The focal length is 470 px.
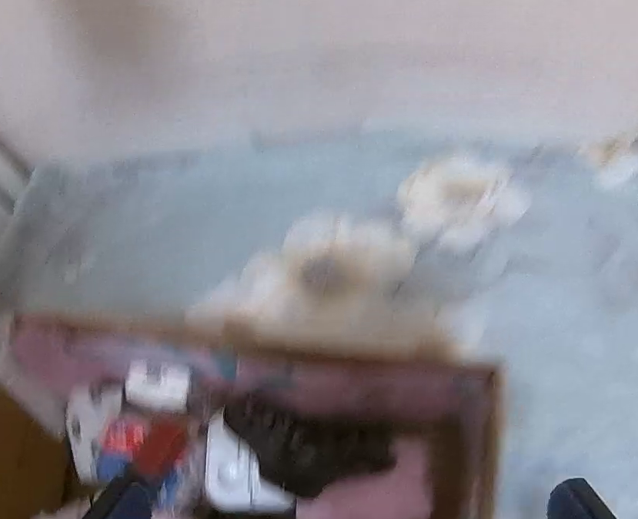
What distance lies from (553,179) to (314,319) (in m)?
0.247

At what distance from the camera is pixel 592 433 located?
0.283 meters

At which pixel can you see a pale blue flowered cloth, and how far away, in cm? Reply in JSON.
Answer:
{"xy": [592, 376], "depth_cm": 30.3}

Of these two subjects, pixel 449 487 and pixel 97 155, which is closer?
pixel 449 487

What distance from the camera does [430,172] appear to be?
1.354 feet

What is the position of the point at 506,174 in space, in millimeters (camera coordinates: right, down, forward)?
(165, -80, 397)

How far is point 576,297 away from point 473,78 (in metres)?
0.190

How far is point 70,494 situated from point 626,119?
21.53 inches

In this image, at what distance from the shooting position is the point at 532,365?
0.317 metres

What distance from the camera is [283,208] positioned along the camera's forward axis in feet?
1.365

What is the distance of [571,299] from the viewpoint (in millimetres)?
335

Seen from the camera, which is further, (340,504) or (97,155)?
(97,155)

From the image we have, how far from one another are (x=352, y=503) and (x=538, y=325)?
191mm

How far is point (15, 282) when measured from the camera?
0.439 metres

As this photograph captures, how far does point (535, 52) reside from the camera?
305 millimetres

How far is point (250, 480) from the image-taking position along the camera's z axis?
26.6cm

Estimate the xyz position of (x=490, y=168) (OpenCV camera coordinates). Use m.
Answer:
(0.152, -0.086, 0.403)
